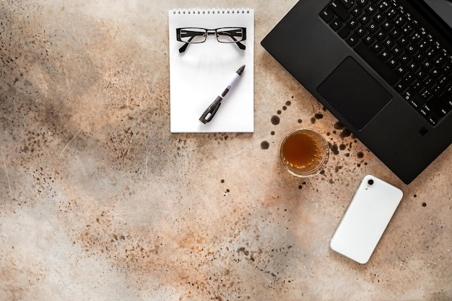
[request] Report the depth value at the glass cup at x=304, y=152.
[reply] I'd estimate 99.5 centimeters.
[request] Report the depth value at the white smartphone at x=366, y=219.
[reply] I'd estimate 100.2 centimeters.
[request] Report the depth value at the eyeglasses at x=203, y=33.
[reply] I'd estimate 97.1 centimeters.
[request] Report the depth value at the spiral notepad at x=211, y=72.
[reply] I'd estimate 98.4 centimeters.
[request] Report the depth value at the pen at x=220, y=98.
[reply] I'd estimate 97.4 centimeters.
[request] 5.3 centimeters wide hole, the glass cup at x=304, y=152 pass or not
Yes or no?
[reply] no
